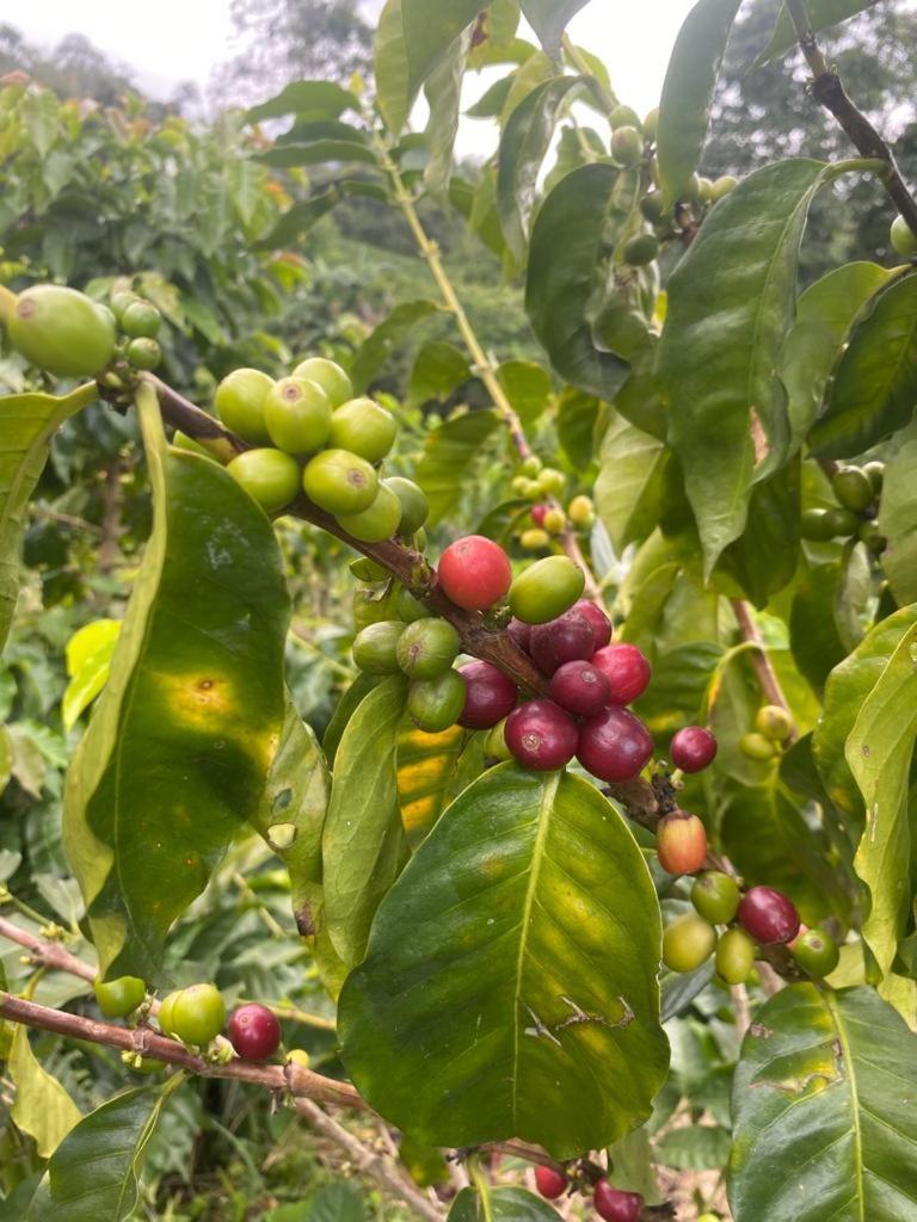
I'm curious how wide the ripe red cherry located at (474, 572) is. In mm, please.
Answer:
roughly 14 mm
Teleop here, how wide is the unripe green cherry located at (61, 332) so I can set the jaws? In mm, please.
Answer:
roughly 13 mm
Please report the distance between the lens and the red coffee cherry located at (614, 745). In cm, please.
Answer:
roughly 25.9 cm
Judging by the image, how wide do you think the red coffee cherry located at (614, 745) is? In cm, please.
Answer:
roughly 1.5 cm
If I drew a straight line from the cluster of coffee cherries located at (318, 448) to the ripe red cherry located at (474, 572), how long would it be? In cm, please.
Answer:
roughly 3.9 cm
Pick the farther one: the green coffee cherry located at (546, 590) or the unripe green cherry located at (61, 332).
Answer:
the green coffee cherry
